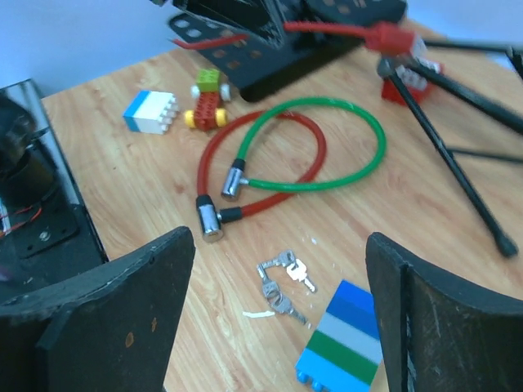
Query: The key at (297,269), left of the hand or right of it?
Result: right
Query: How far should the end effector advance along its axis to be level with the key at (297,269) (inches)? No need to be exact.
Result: 4 inches
